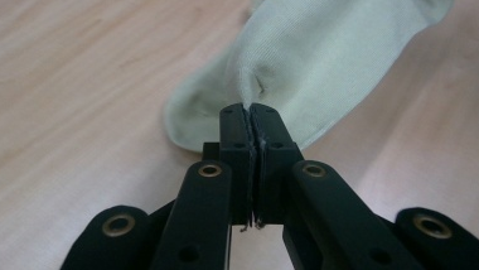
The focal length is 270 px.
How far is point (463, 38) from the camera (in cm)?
26.2
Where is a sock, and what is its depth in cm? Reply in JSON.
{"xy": [310, 56], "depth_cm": 12.0}
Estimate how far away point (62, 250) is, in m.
0.168
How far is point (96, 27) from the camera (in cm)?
25.7
